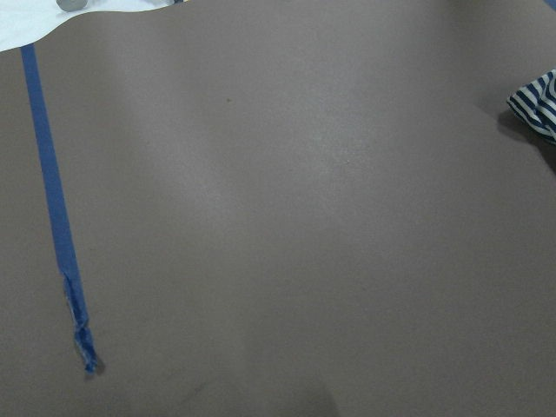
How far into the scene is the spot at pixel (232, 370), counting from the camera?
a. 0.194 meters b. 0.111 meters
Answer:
a
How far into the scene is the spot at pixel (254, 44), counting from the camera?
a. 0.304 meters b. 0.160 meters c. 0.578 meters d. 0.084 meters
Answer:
a
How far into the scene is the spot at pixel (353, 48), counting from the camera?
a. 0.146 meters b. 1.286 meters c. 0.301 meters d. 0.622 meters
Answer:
c
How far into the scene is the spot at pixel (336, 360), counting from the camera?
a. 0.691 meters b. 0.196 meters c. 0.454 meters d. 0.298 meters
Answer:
b
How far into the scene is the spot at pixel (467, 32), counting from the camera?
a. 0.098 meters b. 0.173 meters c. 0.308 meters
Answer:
c
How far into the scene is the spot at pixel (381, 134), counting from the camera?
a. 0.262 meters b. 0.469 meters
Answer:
a
